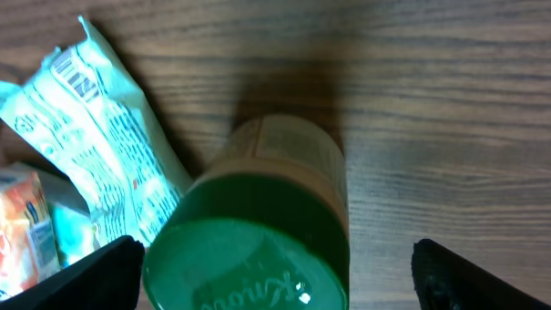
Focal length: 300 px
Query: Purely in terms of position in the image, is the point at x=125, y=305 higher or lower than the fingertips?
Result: The point at x=125, y=305 is lower in the image.
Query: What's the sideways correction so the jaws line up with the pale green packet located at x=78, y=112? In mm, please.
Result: It comes to 104 mm to the left.
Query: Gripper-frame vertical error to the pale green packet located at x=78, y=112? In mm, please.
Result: It's 24 mm up in the gripper's frame.
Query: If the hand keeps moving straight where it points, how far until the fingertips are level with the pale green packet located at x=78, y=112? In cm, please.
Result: 7.0 cm ahead.
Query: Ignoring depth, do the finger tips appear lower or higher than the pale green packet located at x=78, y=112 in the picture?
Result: The finger tips are lower in the picture.
